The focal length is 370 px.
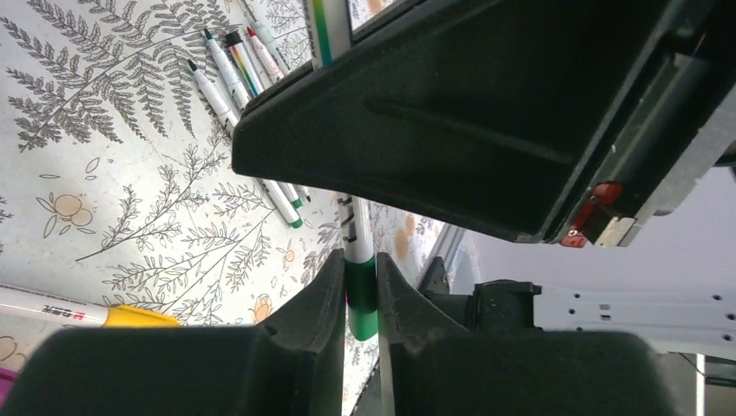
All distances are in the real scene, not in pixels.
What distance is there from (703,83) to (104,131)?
0.225m

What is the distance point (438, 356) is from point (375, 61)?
6.3 centimetres

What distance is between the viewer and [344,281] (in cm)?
11.6

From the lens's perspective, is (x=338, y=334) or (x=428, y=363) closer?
(x=428, y=363)

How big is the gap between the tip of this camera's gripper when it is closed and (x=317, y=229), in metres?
0.180

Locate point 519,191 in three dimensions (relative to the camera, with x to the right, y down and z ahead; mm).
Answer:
(38, -5, 96)

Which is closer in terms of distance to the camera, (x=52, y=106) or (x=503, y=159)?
(x=503, y=159)

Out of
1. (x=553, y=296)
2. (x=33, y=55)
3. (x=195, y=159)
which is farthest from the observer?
(x=553, y=296)

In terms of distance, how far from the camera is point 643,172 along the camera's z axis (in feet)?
0.279

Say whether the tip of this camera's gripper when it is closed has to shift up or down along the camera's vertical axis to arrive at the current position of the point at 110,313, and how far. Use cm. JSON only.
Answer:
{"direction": "down", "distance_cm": 2.8}

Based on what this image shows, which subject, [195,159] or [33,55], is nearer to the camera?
[33,55]

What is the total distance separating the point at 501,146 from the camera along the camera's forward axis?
9.0 cm

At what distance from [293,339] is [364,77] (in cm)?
5.6

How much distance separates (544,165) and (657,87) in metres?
0.026

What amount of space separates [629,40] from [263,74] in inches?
10.11

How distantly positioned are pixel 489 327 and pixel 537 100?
0.377m

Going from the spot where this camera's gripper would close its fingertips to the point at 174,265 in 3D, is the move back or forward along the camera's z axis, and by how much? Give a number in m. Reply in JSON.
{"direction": "forward", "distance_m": 0.058}

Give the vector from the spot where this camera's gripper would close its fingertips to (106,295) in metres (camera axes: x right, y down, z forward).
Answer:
(-0.124, 0.021, 0.027)

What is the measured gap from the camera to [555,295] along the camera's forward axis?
39.7cm

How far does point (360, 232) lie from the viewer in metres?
0.119

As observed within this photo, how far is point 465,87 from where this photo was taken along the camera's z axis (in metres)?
0.084

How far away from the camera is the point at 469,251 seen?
0.731m

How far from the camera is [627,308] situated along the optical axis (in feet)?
1.167

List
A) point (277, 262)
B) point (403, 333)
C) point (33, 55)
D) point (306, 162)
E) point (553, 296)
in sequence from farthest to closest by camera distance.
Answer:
1. point (553, 296)
2. point (277, 262)
3. point (33, 55)
4. point (306, 162)
5. point (403, 333)

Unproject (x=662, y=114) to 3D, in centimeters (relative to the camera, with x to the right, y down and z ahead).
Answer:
(6.3, -2.1, 7.9)

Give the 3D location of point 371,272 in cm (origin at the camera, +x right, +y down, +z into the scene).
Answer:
(0.0, 2.1, 12.8)

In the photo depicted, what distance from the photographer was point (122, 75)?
0.626ft
